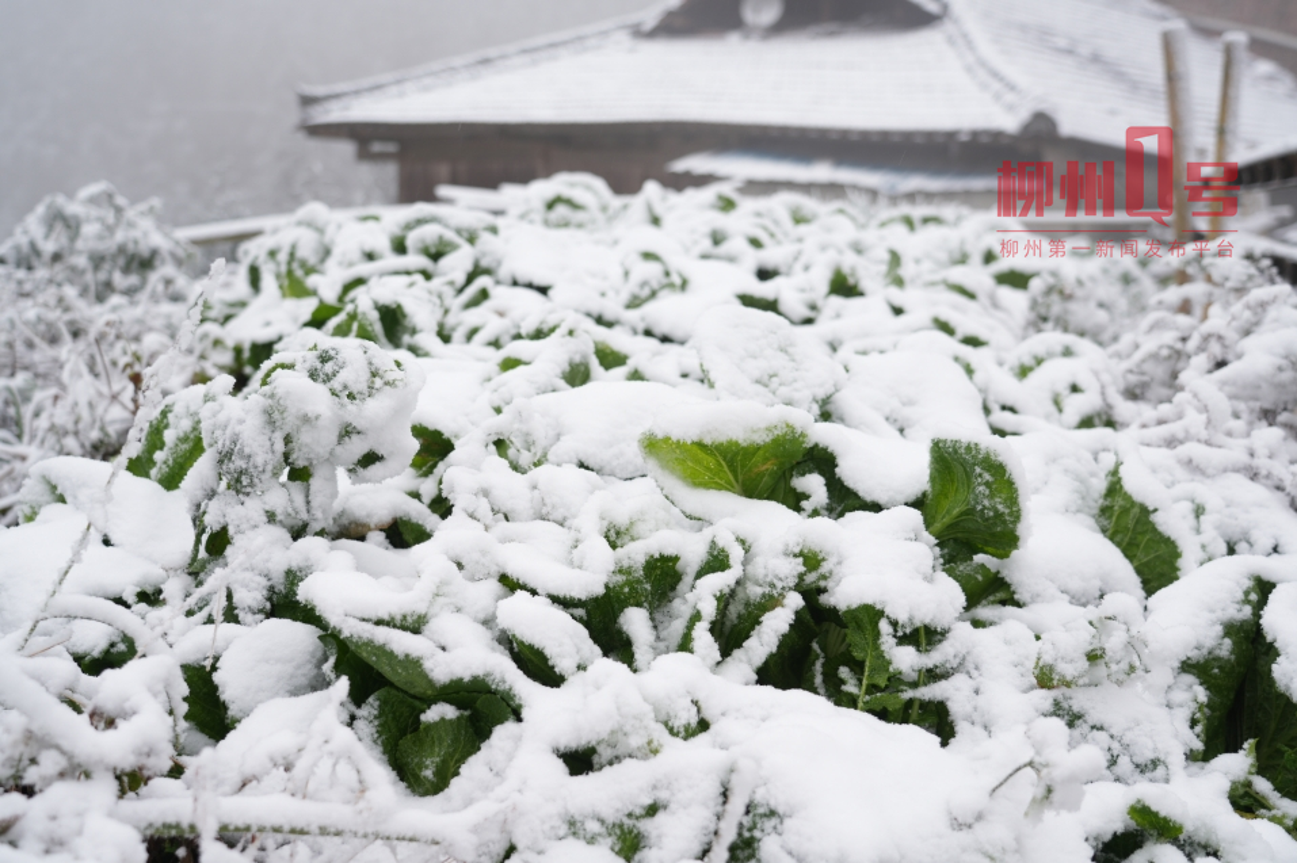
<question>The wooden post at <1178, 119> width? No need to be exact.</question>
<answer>Maybe 7 centimeters.</answer>
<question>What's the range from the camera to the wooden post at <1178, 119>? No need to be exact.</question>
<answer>Looks like 325 centimeters.</answer>
